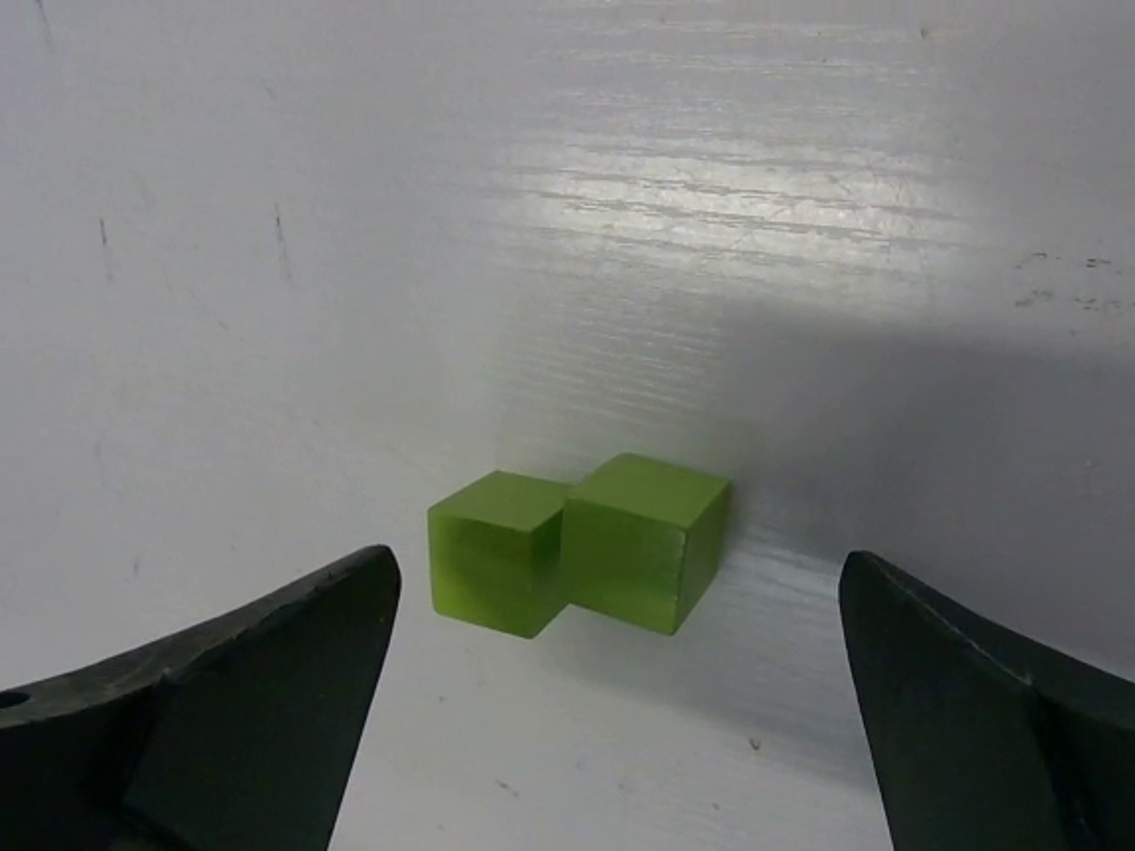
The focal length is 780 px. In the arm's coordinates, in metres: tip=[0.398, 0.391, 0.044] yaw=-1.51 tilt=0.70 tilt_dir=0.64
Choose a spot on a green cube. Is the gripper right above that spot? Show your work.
Green cube: at (642, 523)
Where the gripper would land: (615, 569)
Offset right in the picture: about 0.007 m
Offset up in the picture: about 0.011 m
Picture right, in the arm's axes = (cos(yaw), sin(yaw)) = (cos(-1.51), sin(-1.51)) = (0.061, -0.998)
Picture up, in the arm's axes = (-sin(yaw), cos(yaw)) = (0.998, 0.061)
Move = offset right * picture right + offset up * picture up = 0.007 * (0.061, -0.998) + 0.011 * (0.998, 0.061) = (0.011, -0.006) m
New position = tip + move = (0.398, 0.391) + (0.011, -0.006) = (0.409, 0.385) m
Distance to move = sqrt(0.011^2 + (-0.006)^2) = 0.013 m
Lined up (within 0.02 m)? 0.013 < 0.02, so yes
